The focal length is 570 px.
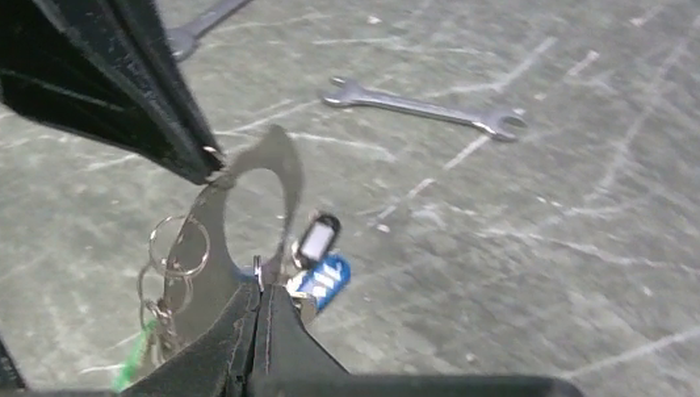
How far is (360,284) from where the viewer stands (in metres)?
0.391

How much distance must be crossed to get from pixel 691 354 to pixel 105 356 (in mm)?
367

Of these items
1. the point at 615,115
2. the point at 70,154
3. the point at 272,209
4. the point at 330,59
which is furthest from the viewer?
the point at 330,59

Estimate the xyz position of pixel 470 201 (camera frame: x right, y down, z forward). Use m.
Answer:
(0.089, 0.003, 0.440)

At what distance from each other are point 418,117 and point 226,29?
224mm

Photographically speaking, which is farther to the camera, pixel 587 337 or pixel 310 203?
pixel 310 203

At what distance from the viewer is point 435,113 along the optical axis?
496 mm

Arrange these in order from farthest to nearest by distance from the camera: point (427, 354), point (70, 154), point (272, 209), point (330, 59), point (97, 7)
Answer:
point (330, 59) > point (70, 154) > point (272, 209) > point (427, 354) > point (97, 7)

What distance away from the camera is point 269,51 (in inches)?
21.78

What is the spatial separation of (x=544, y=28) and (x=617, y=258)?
0.266 meters

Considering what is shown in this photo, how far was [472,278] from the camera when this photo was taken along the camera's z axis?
39.7cm

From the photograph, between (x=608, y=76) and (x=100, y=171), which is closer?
(x=100, y=171)

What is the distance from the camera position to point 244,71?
53.3cm

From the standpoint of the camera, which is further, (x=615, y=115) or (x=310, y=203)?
(x=615, y=115)

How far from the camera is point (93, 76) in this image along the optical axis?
18.8 cm

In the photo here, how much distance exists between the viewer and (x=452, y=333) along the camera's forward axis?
37.0 centimetres

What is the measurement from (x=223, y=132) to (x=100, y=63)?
31.3 centimetres

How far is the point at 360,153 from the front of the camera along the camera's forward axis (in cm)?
46.9

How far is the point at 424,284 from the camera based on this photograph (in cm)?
39.3

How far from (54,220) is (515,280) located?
1.123ft

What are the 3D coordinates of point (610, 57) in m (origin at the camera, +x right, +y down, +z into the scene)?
(0.235, -0.128, 0.554)

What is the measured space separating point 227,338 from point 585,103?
0.479 metres

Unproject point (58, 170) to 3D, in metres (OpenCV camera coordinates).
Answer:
(-0.242, -0.024, 0.451)
